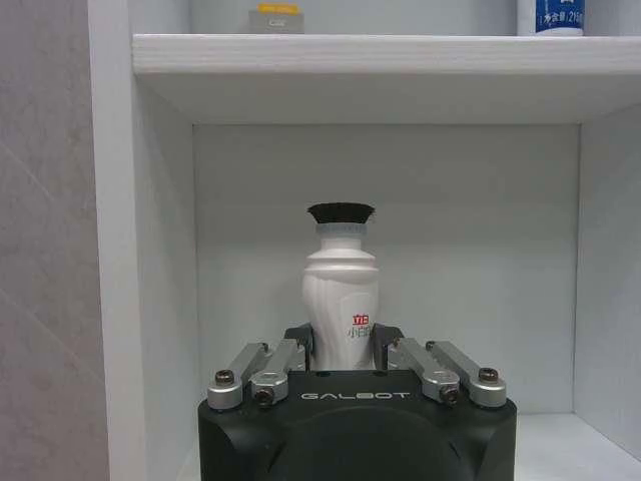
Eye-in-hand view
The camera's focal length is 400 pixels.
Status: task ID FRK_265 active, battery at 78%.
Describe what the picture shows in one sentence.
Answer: A black gripper marked GALBOT has its metal-linked jaws around a white bottle with a black top, inside a white shelf compartment.
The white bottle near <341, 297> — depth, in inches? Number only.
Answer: 7.5
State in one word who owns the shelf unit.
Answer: Unknown
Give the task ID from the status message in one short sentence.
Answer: The task ID is FRK_265.
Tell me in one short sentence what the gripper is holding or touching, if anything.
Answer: The gripper's jaws are around a white bottle with a black bristly top.
